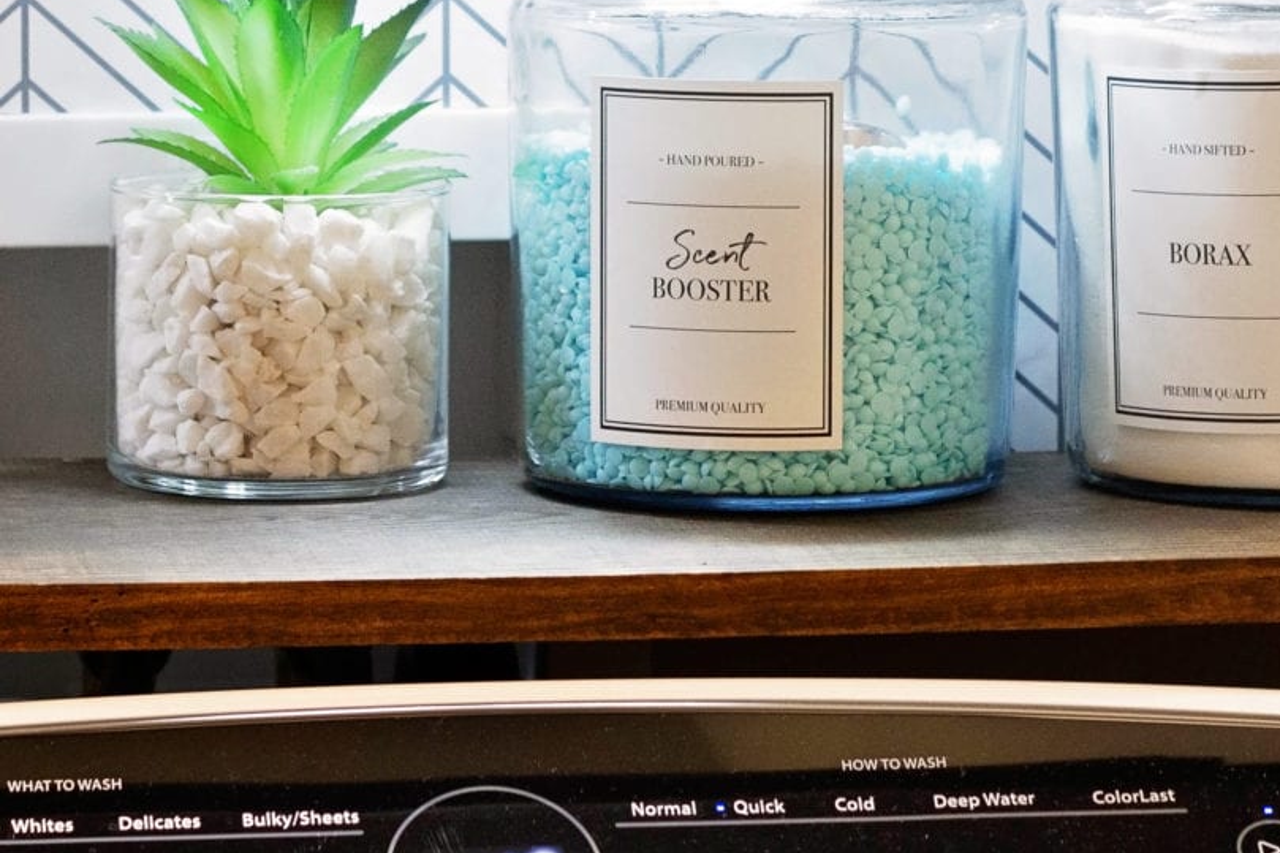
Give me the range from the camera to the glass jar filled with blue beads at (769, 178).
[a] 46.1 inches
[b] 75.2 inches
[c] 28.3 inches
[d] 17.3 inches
a
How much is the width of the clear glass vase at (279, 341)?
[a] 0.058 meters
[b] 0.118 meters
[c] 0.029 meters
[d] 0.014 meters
b
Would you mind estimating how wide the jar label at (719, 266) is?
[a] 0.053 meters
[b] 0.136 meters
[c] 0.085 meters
c
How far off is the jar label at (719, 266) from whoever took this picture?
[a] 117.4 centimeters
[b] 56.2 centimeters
a
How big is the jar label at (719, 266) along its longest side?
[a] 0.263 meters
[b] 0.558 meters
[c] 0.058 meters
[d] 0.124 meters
d
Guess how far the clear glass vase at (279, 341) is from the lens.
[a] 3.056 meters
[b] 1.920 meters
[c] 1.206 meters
c
